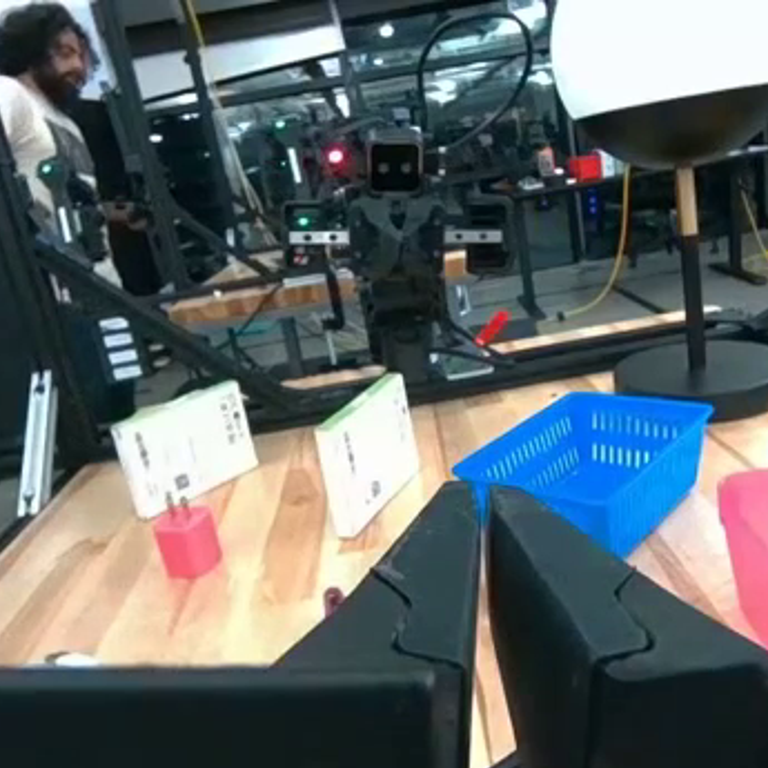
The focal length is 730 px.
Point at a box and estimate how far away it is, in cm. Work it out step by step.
Pixel: (183, 441)
Edge pixels: (123, 471), (247, 430)
Size in pixels = √((247 − 123)² + (471 − 430)²) = 131 px
Physical size ≈ 11.4 cm
Depth = focal length × physical size ÷ size in pixels = 730 × 11.4 ÷ 131 = 63.5 cm
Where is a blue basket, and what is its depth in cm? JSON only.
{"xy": [597, 455], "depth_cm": 54.5}
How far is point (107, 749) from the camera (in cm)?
3.4
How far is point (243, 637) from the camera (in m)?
0.425
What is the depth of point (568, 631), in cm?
6.8
